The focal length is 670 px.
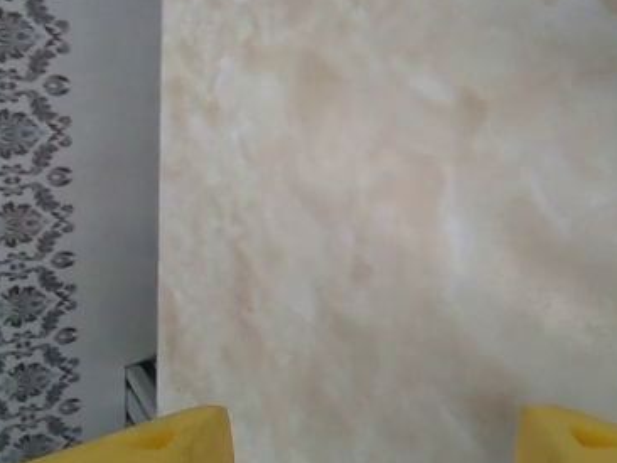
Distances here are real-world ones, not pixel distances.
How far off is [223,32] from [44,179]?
0.625 ft

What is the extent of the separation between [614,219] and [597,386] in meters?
0.041

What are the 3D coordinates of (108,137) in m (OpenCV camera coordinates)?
(-0.129, -0.062, 0.442)

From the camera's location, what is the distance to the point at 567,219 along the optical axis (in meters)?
0.154

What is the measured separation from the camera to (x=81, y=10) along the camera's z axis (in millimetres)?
405

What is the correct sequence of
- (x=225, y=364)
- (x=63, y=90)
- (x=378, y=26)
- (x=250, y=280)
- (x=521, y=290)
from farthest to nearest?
(x=63, y=90) > (x=225, y=364) > (x=250, y=280) > (x=378, y=26) > (x=521, y=290)

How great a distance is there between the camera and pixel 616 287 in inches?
5.69

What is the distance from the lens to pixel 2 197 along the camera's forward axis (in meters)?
0.425

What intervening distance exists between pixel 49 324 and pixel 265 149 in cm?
26.3

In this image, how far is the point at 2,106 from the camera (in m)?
0.405

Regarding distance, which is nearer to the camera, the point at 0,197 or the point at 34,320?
the point at 0,197

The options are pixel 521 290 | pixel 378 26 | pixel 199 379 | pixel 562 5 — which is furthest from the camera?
pixel 199 379

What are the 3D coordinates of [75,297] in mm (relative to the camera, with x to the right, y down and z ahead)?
(-158, 44, 472)

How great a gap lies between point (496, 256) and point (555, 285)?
2.0 cm

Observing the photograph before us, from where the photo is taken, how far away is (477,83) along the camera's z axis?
0.172 meters

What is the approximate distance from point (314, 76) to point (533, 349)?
0.127 meters

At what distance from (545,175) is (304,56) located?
0.118 meters

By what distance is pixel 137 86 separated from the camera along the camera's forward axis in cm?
43.7

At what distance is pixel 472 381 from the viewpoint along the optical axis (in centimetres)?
19.1

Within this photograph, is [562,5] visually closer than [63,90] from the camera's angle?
Yes

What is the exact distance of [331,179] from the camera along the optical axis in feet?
0.790

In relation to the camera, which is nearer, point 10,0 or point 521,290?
point 521,290

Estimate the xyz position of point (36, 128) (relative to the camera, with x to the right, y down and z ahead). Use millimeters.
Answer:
(-166, -64, 419)
